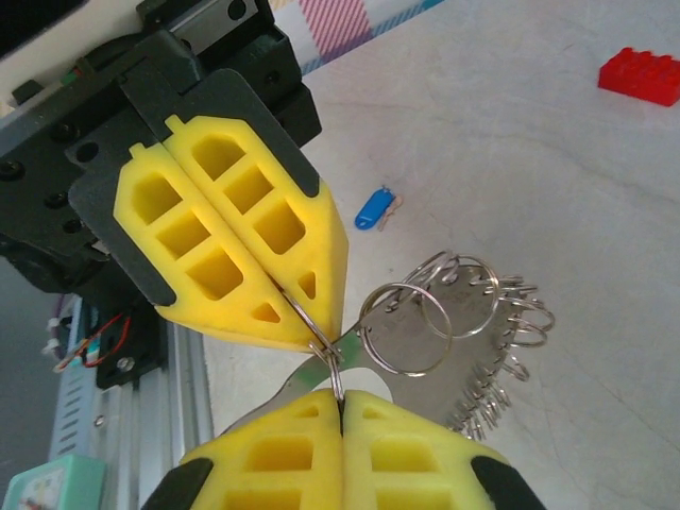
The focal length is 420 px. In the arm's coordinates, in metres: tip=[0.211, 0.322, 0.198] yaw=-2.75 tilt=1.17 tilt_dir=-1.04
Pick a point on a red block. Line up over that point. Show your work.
Red block: pixel (641, 74)
Going straight down, the gripper lands: below the picture
Offset right in the picture: about 0.217 m
Offset up in the picture: about 0.304 m
Picture right, in the arm's axes = (cos(yaw), sin(yaw)) = (cos(-2.75), sin(-2.75)) = (-0.924, -0.382)
Picture up, in the arm's axes = (-sin(yaw), cos(yaw)) = (0.382, -0.924)
Move = offset right * picture right + offset up * picture up = 0.217 * (-0.924, -0.382) + 0.304 * (0.382, -0.924) = (-0.084, -0.364) m
Target = tip + move = (0.211, 0.322) + (-0.084, -0.364) = (0.127, -0.042) m
Distance to move = sqrt((-0.084)^2 + (-0.364)^2) = 0.374 m
Lined up already (within 0.02 m)? 0.374 >= 0.02, so no
